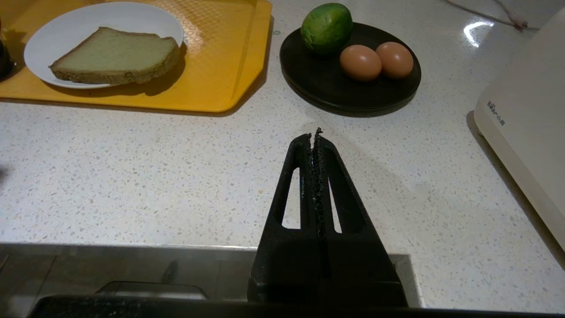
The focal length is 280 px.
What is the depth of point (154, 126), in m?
0.340
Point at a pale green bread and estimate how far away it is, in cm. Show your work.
Location: (117, 55)
Endpoints: (67, 53), (177, 61)
Size in the image = √((177 − 67)² + (61 − 53)²) = 110 px
Physical size ≈ 14.2 cm
Distance from the camera = focal length × physical size / size in the image = 280 × 14.2 / 110 = 36.1 cm
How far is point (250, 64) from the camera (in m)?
0.372
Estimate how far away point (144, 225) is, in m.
0.270
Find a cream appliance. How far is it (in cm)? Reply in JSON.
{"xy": [525, 115], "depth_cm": 28.9}
